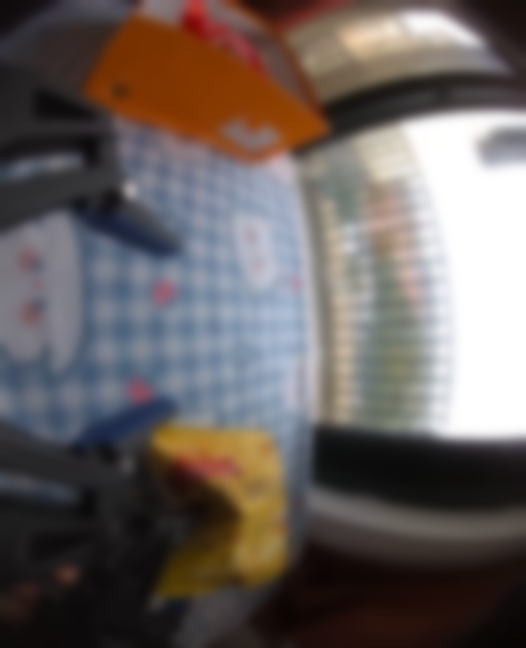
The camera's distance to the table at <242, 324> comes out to 25.5 cm.
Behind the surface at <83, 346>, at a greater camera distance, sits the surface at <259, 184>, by 14.2 cm.
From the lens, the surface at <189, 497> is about 14.5 cm away.
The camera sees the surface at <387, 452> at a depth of 39.4 cm.
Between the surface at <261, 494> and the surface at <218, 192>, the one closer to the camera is the surface at <261, 494>.
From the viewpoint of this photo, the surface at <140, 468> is 16.6 cm away.
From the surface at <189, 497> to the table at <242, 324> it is 17.0 cm.
